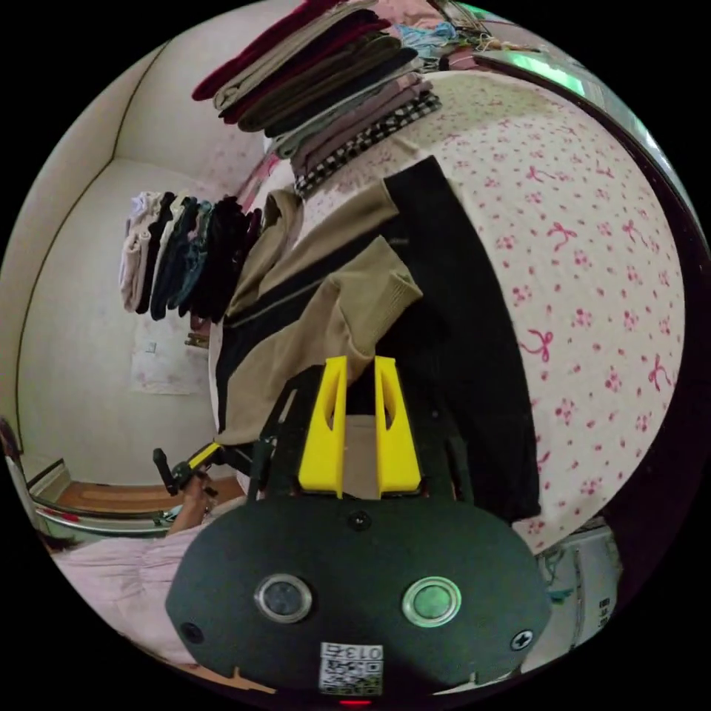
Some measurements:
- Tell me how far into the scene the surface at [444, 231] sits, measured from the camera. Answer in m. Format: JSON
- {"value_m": 0.192}
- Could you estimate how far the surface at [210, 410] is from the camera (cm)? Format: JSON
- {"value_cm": 188.7}
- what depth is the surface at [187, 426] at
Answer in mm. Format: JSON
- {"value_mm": 1651}
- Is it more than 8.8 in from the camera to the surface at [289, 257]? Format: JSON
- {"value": true}
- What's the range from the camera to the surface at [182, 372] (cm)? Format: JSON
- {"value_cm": 172.6}
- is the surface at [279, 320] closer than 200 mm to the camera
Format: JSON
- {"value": false}
